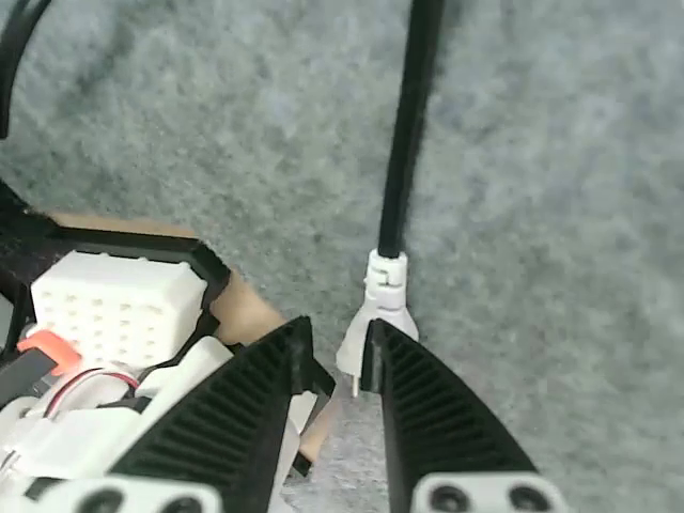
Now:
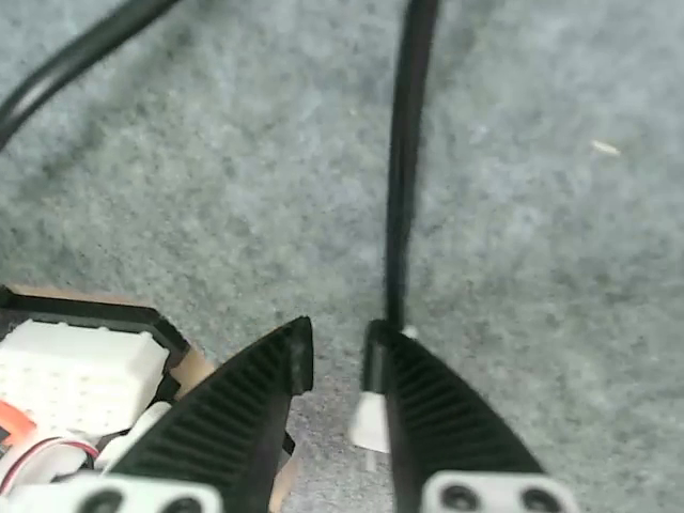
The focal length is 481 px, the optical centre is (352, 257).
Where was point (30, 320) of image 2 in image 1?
[73, 250]
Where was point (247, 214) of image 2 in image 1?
[282, 121]
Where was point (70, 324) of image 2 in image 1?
[111, 254]
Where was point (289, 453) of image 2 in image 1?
[327, 394]
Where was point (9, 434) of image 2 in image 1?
[56, 364]
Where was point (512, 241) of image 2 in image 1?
[578, 138]
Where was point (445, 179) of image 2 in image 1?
[501, 64]
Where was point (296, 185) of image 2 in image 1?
[334, 84]
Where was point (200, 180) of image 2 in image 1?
[232, 84]
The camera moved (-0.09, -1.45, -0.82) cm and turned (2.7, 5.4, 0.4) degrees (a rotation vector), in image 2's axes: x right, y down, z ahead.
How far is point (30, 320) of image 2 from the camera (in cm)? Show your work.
Same point in image 1: (73, 250)
Lens distortion: small
Without the rotation = (73, 250) rotated by (-2.7, -5.4, -0.4) degrees = (9, 275)
Shift in y = 275 − 320 = -45 px
Pixels from centre = 275 − 257 = 18 px
Depth = (focal length × move down − pixels from centre × move ahead) / shift = (481 × (-1.45) − 18 × (-0.82)) / (-45) = (-697.45 − (-14.76)) / (-45) = -682.69 / (-45) = 15.2 cm
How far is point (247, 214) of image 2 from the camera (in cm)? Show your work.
Same point in image 1: (282, 121)
Lens distortion: small
Without the rotation = (282, 121) rotated by (-2.7, -5.4, -0.4) degrees = (235, 144)
Shift in y = 144 − 214 = -70 px
Pixels from centre = 144 − 257 = -113 px
Depth = (focal length × move down − pixels from centre × move ahead) / shift = (481 × (-1.45) − (-113) × (-0.82)) / (-70) = (-697.45 − 92.66) / (-70) = -790.11 / (-70) = 11.3 cm
